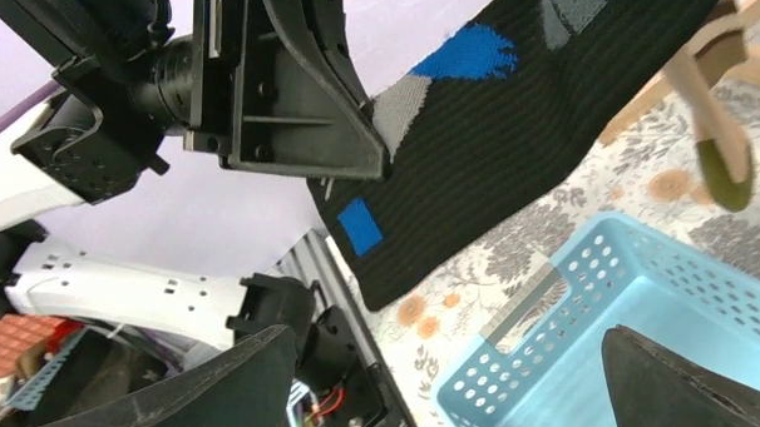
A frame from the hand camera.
To reach where the sock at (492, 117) sits, must the light-blue basket at (522, 401) move closer to the camera or farther from the camera? closer
To reach the sock, which vertical direction in the picture must the light-blue basket at (522, 401) travel? up
Horizontally in the image, which side of the sock is the gripper on? left
Keeping the gripper still, would the light-blue basket at (522, 401) need to go left to be in line with it? Return a boolean. true
